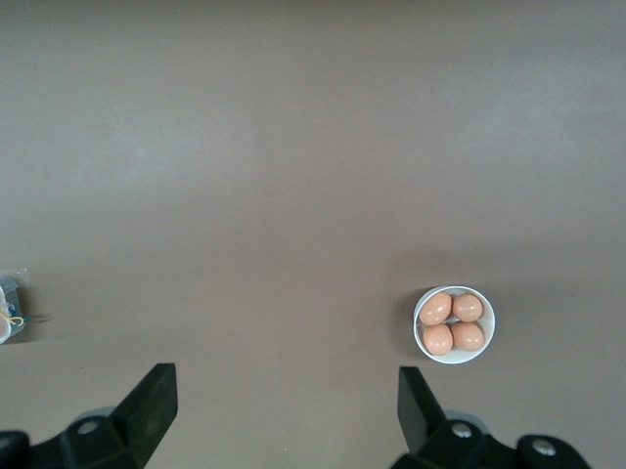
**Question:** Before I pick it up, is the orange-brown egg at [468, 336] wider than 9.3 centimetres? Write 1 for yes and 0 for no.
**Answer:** 0

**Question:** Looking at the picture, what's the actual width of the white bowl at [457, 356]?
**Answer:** 11.5 centimetres.

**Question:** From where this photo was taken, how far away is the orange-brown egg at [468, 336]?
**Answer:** 54.6 centimetres.

